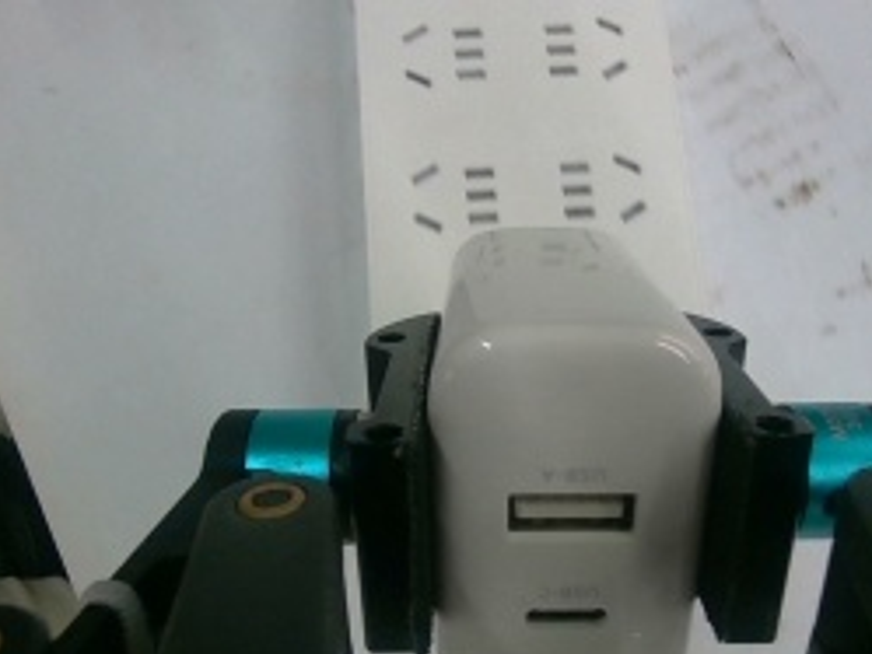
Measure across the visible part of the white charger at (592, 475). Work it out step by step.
Physical span ≈ 3.2 cm
Edges: (439, 475), (705, 475)
Span in the image = 705 - 439 = 266 px
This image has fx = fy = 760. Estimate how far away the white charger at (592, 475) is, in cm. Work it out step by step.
Distance from the camera = focal length × physical span / span in the image = 760 × 3.2 / 266 = 9.1 cm
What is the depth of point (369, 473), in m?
0.083
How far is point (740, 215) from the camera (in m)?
0.233
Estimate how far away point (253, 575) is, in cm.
6.5
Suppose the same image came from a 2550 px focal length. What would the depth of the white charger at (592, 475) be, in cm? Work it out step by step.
Distance from the camera = focal length × physical span / span in the image = 2550 × 3.2 / 266 = 30.7 cm
